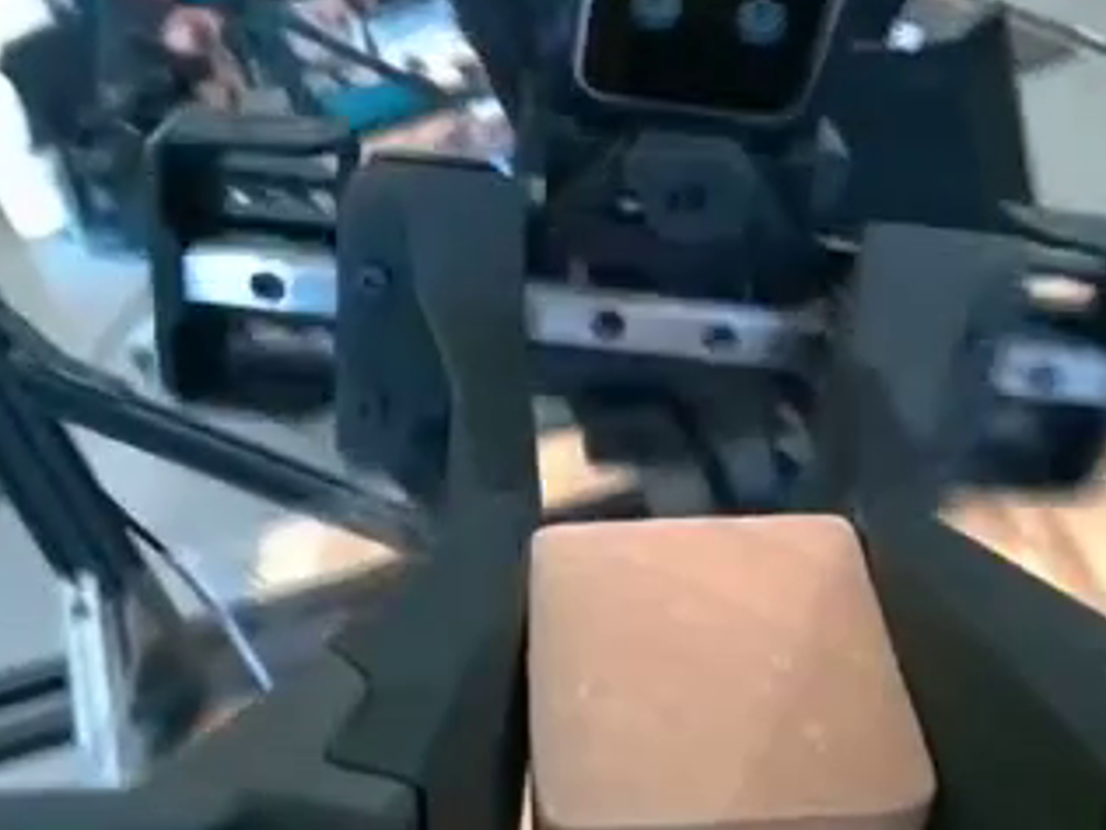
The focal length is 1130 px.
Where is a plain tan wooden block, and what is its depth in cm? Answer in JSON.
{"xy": [729, 758], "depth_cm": 8.2}
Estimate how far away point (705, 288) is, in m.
0.208
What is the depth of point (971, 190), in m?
2.354
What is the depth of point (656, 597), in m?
0.091
